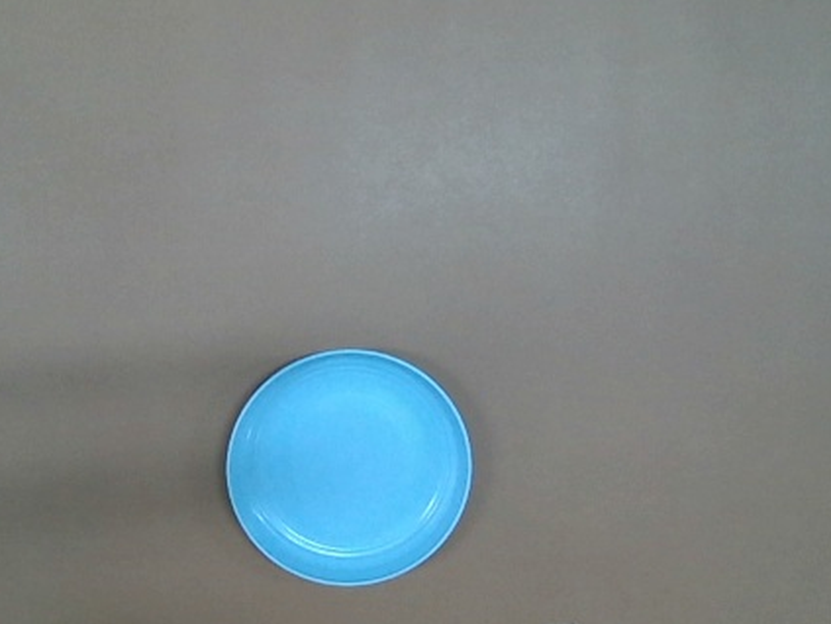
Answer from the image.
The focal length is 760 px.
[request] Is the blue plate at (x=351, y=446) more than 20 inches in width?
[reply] No.
